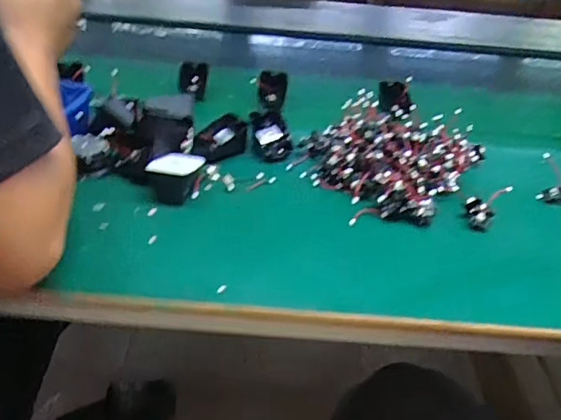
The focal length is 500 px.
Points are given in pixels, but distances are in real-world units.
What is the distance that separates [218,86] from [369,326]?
0.491 meters

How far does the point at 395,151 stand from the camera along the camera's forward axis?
555 millimetres

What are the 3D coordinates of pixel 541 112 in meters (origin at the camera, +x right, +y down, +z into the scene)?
(0.513, -0.191, 0.991)

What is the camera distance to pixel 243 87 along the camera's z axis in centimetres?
78.0

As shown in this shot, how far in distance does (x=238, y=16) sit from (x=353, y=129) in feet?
2.556

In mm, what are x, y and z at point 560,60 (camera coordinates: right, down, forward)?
(599, -321, 1076)

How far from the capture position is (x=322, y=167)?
574 mm

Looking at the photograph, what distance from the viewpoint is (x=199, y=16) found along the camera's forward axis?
129.5cm

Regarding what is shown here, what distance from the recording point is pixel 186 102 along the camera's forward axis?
0.610m

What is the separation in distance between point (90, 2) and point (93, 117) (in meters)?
1.231

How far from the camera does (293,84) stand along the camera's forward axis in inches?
33.07

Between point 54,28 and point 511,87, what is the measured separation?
0.854 meters

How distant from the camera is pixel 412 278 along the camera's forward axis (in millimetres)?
673

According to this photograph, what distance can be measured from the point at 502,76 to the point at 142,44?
720mm

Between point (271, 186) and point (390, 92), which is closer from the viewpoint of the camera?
point (271, 186)

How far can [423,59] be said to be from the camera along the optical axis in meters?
0.964

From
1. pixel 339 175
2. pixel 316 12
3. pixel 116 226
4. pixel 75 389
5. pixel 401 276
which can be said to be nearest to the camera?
pixel 116 226

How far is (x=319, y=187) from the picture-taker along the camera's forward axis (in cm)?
56.3

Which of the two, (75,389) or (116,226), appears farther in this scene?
(75,389)

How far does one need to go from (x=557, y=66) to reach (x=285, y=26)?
1.989 ft

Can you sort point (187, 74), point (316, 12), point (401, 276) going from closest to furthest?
point (401, 276) < point (187, 74) < point (316, 12)

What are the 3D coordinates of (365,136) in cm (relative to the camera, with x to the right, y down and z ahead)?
(9.9, -8.6, 58.9)

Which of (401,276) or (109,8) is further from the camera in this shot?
(109,8)
